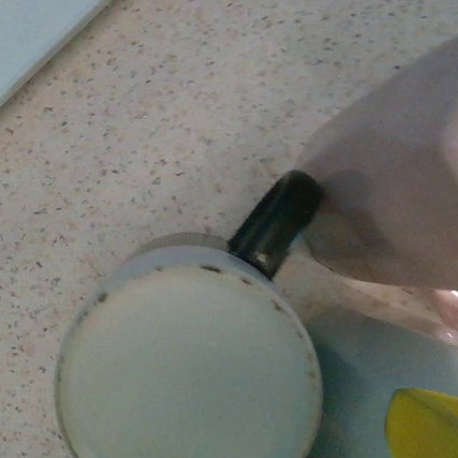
[request] Suppose the black handle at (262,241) leans over sideways onto the mug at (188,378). Which side of the black handle should be propped, right or left, camera's view?
[reply] Left.
[request] Were the photo printed and hung upside down on a wall, which of the black handle or the mug would be seen nearer the ceiling?
[reply] The mug.
[request] After turning the picture upside down, would the black handle end up nearer the top edge than the mug?
[reply] No.
[request] In a horizontally flipped copy of this photo, which side would the mug be on compared with the black handle, right or left?
[reply] Right.
